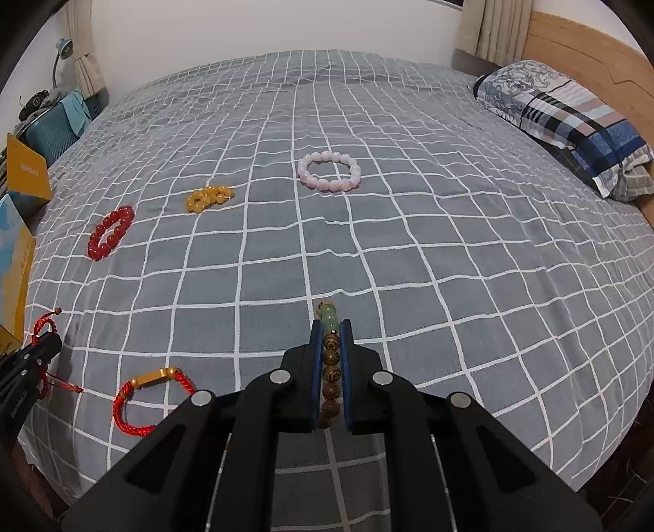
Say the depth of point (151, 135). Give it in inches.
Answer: 16.3
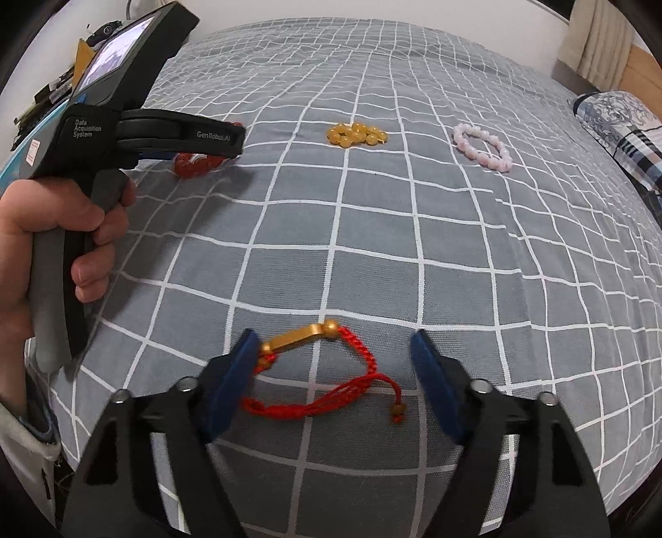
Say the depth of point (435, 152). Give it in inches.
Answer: 7.8
